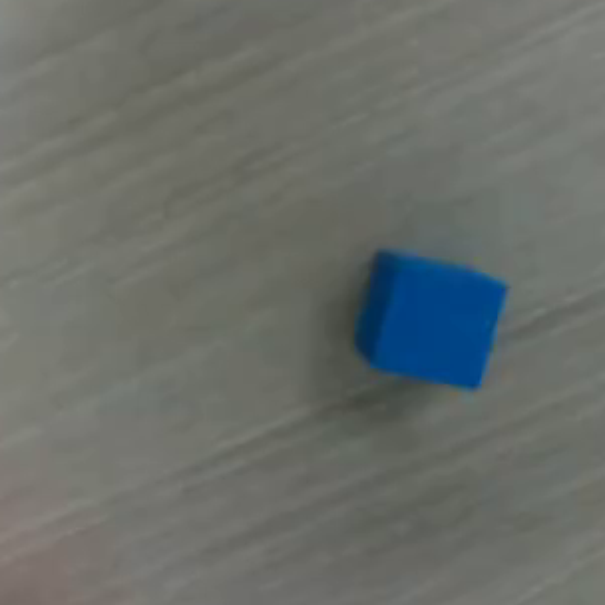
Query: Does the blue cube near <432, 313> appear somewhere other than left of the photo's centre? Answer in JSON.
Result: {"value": "yes"}
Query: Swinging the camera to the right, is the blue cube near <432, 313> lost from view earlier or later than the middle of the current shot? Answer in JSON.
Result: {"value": "later"}
